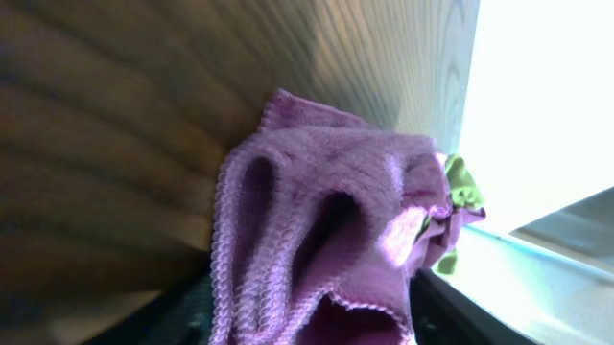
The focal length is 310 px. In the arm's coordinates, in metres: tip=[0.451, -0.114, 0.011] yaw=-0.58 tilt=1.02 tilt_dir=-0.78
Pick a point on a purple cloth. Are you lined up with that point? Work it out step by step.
Purple cloth: at (333, 185)
Spot straight below the gripper: (306, 282)
Offset right in the picture ~ 0.012 m
Offset up in the picture ~ 0.031 m
Picture right, in the arm's axes = (cos(yaw), sin(yaw)) = (cos(-0.58), sin(-0.58)) = (0.836, -0.548)
Picture up, in the arm's axes = (-sin(yaw), cos(yaw)) = (0.548, 0.836)
Move = offset right * picture right + offset up * picture up = 0.012 * (0.836, -0.548) + 0.031 * (0.548, 0.836) = (0.027, 0.019) m
Target = tip + move = (0.451, -0.114) + (0.027, 0.019) = (0.478, -0.095) m
Length of the move = sqrt(0.027**2 + 0.019**2) = 0.033 m
Lined up (within 0.02 m)? 0.033 >= 0.02, so no
